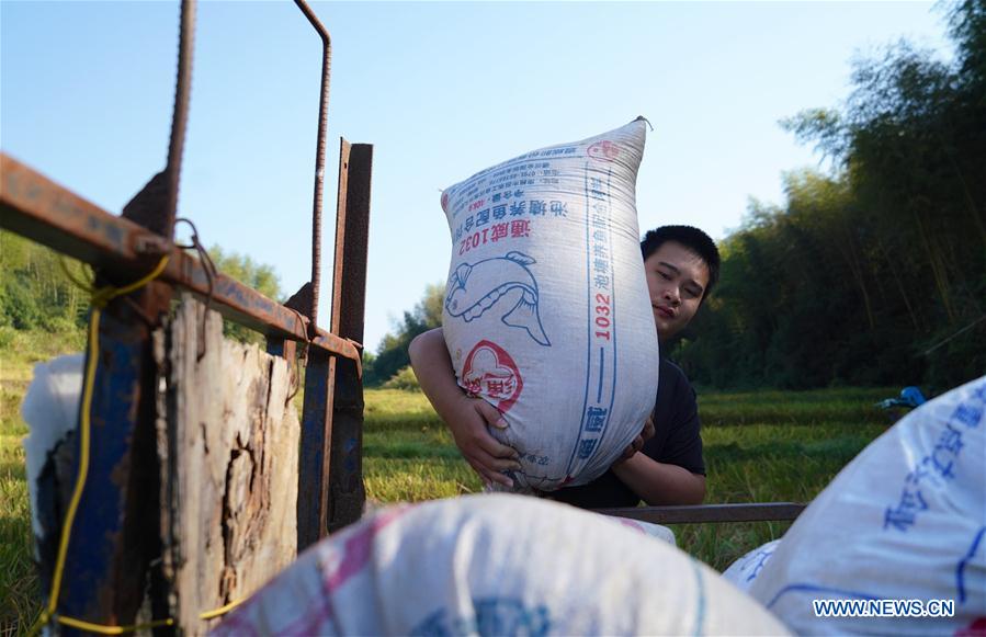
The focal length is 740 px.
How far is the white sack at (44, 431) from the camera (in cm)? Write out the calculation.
Opposite edges: (57, 356), (36, 536)
True size ≈ 20.1 cm
Size in pixels = √((57 - 36)² + (536 - 356)²) = 181 px
Depth = focal length × true size / size in pixels = 740 × 20.1 / 181 = 82.2 cm
